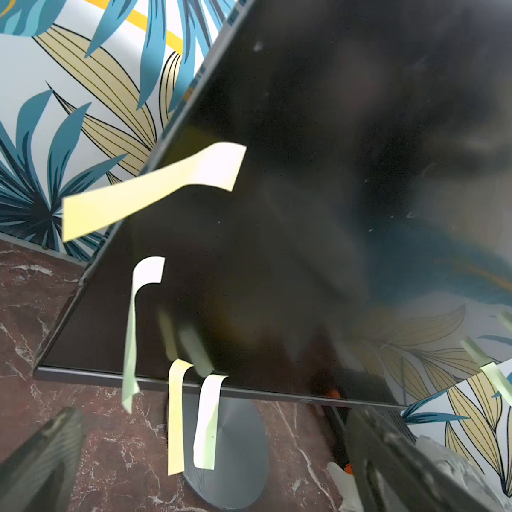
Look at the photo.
Work out how far left or right the pale sticky note at (100, 207) is from the claw. Roughly is fine.
It comes to 0.03 m to the left.
In the gripper frame, how far must I translate up or down so I'm aligned with the pale sticky note at (100, 207)? Roughly is fine.
Target offset 0.06 m up.
How much more must the gripper move forward for its fingers to be level with the pale sticky note at (100, 207)? Roughly is fine.
0.02 m in the pointing direction.
